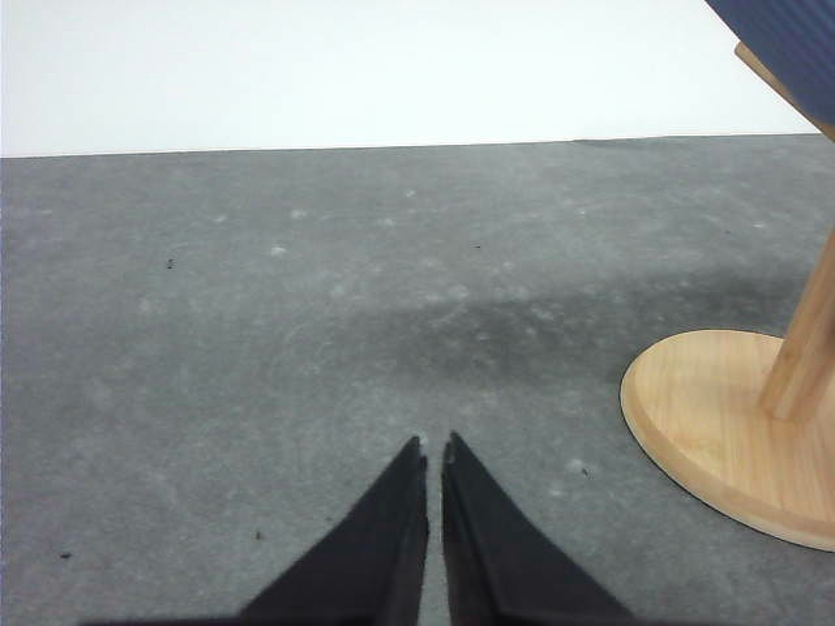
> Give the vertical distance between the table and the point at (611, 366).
Measured up from the table, the point at (611, 366) is at 0.0 centimetres.
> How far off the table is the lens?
The lens's height over the table is 21.0 centimetres.
